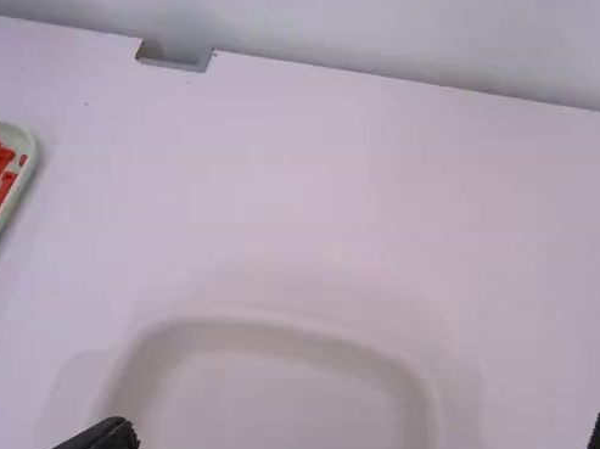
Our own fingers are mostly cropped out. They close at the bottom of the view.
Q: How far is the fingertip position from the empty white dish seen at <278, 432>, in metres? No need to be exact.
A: 0.22 metres
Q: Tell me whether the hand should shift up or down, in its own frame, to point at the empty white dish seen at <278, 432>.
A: down
